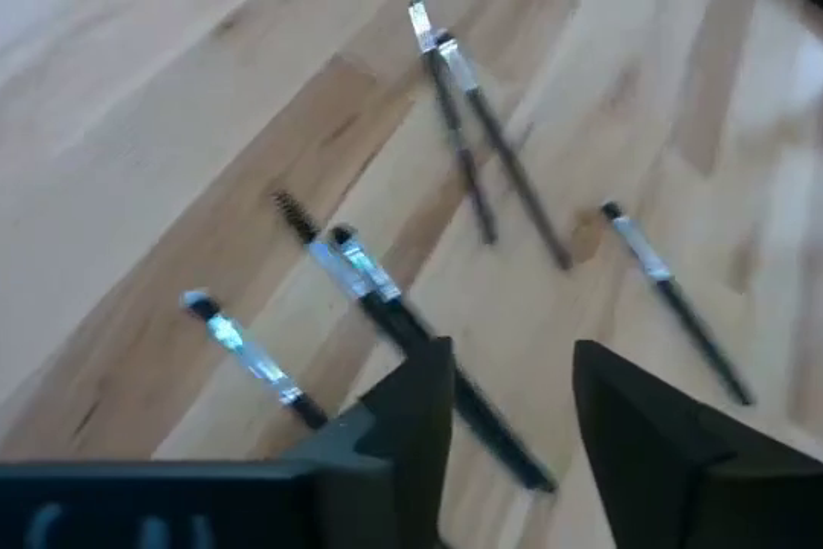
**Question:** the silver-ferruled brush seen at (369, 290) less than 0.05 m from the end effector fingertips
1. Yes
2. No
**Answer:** 2

